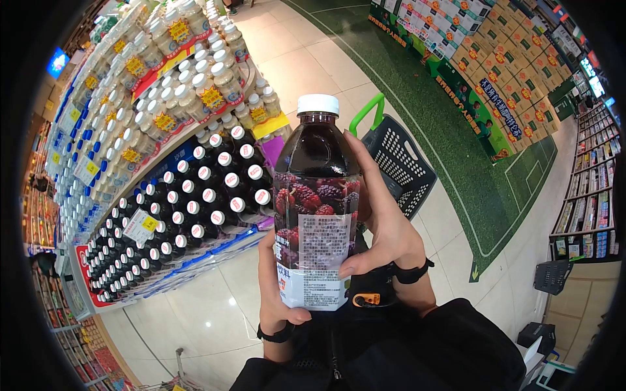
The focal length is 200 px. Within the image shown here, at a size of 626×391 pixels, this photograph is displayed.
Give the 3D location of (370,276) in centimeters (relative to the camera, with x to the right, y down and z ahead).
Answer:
(9.0, 15.5, 36.3)

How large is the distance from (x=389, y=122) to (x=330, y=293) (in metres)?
0.990

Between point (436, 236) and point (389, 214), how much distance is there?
63.56 inches

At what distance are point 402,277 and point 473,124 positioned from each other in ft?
7.841

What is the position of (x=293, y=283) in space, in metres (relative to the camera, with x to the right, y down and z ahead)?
(-0.030, 0.084, 0.182)

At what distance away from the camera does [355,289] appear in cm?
32.7

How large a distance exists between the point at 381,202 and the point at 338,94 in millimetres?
1815

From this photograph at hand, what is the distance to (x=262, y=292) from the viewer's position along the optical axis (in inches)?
9.44

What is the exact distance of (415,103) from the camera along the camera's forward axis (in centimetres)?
173.4

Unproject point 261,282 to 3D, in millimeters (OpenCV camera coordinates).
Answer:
(-80, 109, 231)

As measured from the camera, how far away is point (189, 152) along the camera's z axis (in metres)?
0.792

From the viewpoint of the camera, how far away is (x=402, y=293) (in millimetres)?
295

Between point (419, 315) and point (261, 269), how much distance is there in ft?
0.879

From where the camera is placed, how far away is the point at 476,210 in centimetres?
159.0

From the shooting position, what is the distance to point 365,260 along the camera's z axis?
0.177 meters

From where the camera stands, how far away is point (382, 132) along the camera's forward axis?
107.5 centimetres

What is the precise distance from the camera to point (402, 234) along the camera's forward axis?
0.209 metres
